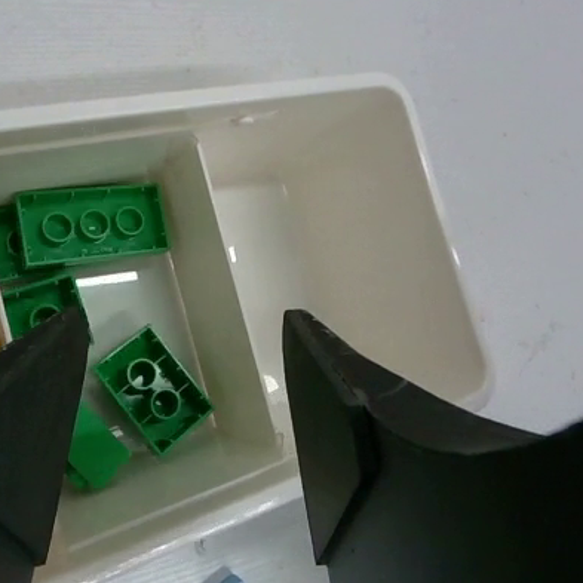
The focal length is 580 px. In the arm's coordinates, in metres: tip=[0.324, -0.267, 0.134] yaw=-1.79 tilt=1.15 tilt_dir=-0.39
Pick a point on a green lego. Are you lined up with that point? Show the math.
Green lego: at (141, 373)
Going straight down, the gripper lands at: (111, 351)
Error right in the picture ≈ 0.015 m
Error up in the picture ≈ -0.009 m
Picture right, in the arm's axes = (cos(yaw), sin(yaw)) = (cos(-1.79), sin(-1.79)) = (-0.217, -0.976)
Picture up, in the arm's axes = (-sin(yaw), cos(yaw)) = (0.976, -0.217)
Move = error right × picture right + error up × picture up = 0.015 × (-0.217, -0.976) + (-0.009) × (0.976, -0.217) = (-0.012, -0.013) m
Target = tip + move = (0.324, -0.267) + (-0.012, -0.013) = (0.312, -0.280) m
Length of the move = √((-0.012)² + (-0.013)²) = 0.018 m
Lined up (within 0.02 m)? 0.018 < 0.02, so yes
